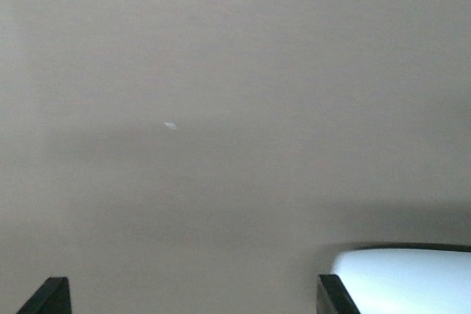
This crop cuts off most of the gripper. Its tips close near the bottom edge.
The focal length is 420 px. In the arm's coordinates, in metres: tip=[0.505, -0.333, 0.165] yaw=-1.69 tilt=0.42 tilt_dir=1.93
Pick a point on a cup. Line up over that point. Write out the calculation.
Cup: at (437, 302)
Where the gripper would land: (290, 167)
Error right in the image ~ 0.101 m
Error up in the image ~ -0.056 m
Image right, in the arm's axes = (cos(yaw), sin(yaw)) = (cos(-1.69), sin(-1.69)) = (-0.119, -0.993)
Image up, in the arm's axes = (-sin(yaw), cos(yaw)) = (0.993, -0.119)
Move = error right * image right + error up * image up = 0.101 * (-0.119, -0.993) + (-0.056) * (0.993, -0.119) = (-0.068, -0.094) m
Target = tip + move = (0.505, -0.333) + (-0.068, -0.094) = (0.437, -0.427) m
Length of the move = sqrt((-0.068)**2 + (-0.094)**2) = 0.116 m
Lined up before the move (within 0.02 m)? 0.116 >= 0.02, so no
